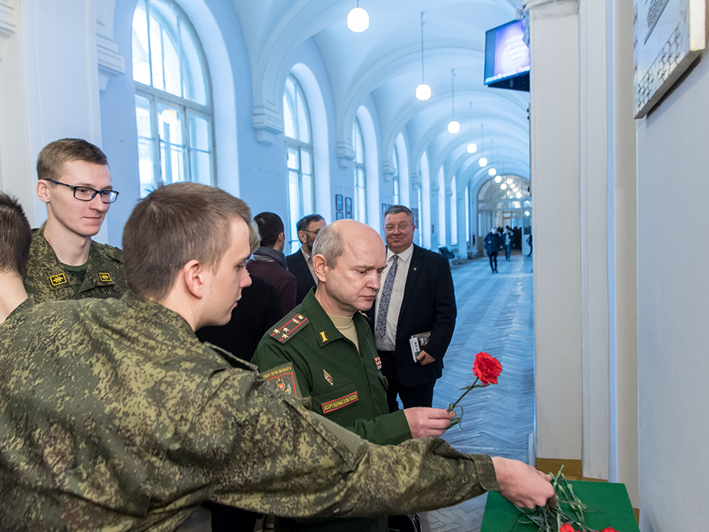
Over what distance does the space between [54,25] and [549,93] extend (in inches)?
163

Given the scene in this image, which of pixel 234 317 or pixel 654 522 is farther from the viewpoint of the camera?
pixel 234 317

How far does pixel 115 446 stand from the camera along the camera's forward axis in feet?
3.36

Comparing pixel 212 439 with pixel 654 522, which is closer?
pixel 212 439

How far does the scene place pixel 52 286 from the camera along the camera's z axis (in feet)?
7.55

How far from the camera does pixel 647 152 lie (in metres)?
1.80

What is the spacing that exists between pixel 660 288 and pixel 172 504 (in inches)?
50.3

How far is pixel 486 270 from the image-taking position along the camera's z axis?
2358 centimetres

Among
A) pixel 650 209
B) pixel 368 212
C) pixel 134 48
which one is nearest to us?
pixel 650 209

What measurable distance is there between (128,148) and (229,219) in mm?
6080

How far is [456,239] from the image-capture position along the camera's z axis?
30785 millimetres

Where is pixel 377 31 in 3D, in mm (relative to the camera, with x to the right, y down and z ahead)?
(485, -4934, 12970)

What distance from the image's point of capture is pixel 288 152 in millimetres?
12710

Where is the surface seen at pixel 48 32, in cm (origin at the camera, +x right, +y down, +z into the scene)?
(-258, -197, 519)

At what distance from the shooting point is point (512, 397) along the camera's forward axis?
20.1 ft

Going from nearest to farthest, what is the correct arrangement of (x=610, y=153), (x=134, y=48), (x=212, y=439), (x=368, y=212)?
(x=212, y=439), (x=610, y=153), (x=134, y=48), (x=368, y=212)

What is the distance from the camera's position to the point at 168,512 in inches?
43.9

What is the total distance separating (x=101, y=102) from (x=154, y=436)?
6.05m

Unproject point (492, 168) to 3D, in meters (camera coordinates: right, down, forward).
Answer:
(8.10, -5.75, 36.10)

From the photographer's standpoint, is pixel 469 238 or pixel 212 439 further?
pixel 469 238

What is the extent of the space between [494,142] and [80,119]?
26284 mm

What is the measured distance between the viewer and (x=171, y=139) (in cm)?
871

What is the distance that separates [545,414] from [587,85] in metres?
2.16
